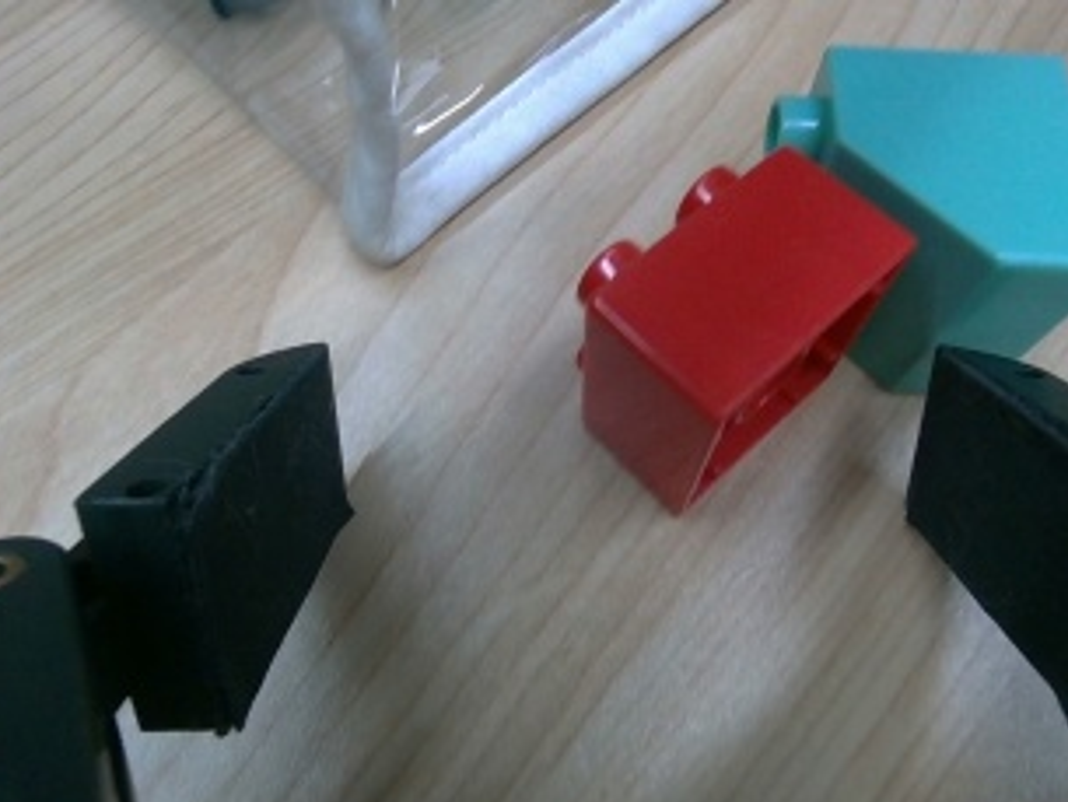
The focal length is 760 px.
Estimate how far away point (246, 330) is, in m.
0.11
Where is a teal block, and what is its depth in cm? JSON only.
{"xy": [943, 131], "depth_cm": 8.8}
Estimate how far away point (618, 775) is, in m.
0.09
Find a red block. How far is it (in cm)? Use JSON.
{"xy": [726, 309], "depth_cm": 7.9}
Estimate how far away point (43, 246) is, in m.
0.12
